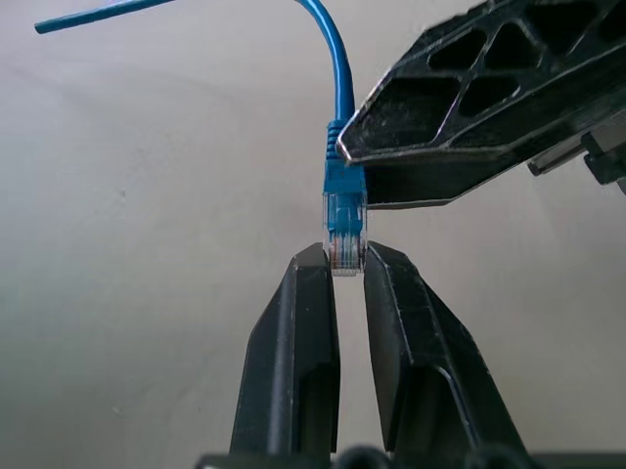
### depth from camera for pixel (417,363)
About 6.0 cm from the camera.

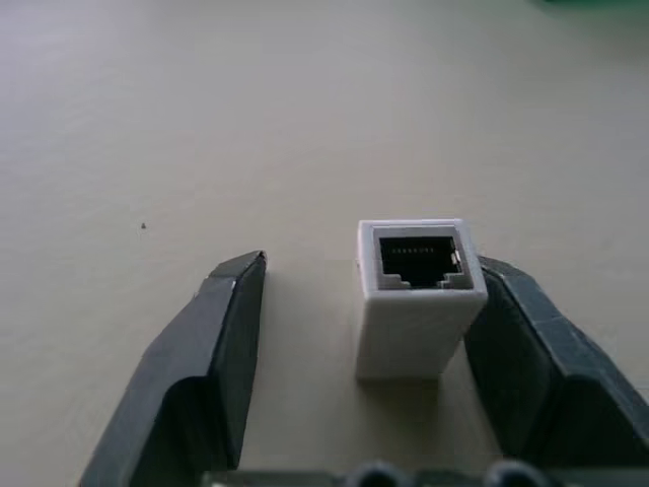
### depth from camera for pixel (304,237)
About 11.6 cm from the camera.

